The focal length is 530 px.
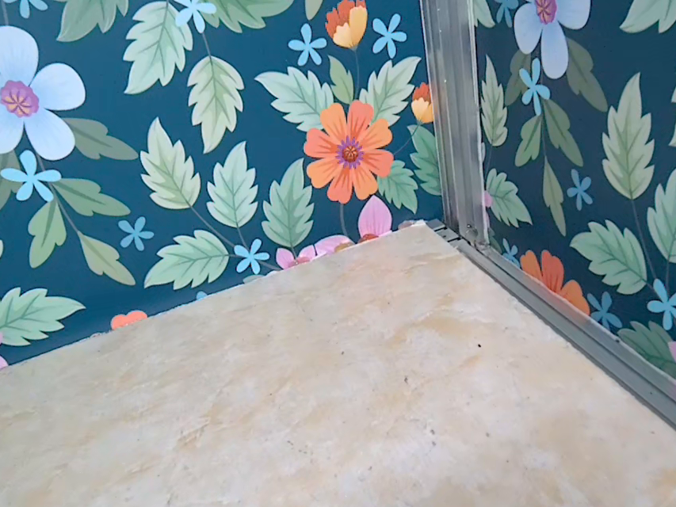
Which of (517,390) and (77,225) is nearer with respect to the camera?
(517,390)

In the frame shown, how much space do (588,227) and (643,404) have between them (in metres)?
0.132

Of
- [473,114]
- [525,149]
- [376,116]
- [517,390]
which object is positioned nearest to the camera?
[517,390]

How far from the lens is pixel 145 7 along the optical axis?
0.448 metres

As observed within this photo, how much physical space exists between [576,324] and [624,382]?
0.065 meters

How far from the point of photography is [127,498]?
0.300 meters

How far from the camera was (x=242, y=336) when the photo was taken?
430mm

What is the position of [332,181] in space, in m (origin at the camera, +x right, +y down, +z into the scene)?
(-0.003, -0.064, 0.538)

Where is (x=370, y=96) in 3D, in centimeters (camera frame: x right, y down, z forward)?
(3.3, -13.6, 52.5)

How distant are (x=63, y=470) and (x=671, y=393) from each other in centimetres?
37.4

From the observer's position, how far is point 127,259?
502 mm

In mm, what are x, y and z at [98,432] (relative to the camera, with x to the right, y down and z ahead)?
(-161, 115, 359)

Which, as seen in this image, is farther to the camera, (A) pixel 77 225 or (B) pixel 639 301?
(A) pixel 77 225

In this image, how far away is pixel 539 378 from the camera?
12.73 inches

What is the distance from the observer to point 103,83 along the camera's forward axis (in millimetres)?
456

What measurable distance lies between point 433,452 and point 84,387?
0.922 ft

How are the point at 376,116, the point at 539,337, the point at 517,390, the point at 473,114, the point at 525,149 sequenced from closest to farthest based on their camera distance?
1. the point at 517,390
2. the point at 539,337
3. the point at 525,149
4. the point at 473,114
5. the point at 376,116

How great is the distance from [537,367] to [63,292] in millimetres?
409

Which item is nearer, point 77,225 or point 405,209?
point 77,225

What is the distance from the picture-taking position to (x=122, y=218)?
490mm

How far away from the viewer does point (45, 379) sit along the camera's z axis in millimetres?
435

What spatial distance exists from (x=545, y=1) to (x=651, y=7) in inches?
3.82

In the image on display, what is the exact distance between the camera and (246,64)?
0.481 metres
